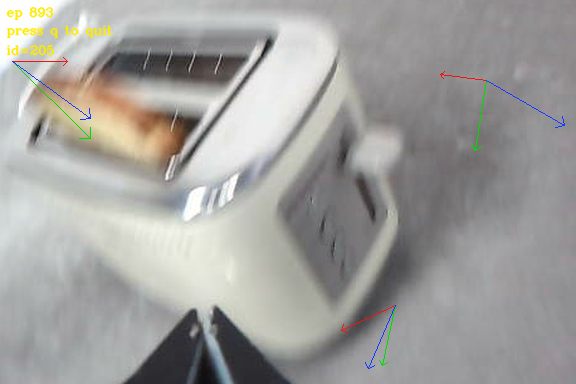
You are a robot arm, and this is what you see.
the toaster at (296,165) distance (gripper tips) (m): 0.195
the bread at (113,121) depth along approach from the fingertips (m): 0.231
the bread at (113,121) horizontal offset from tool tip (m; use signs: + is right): -0.055
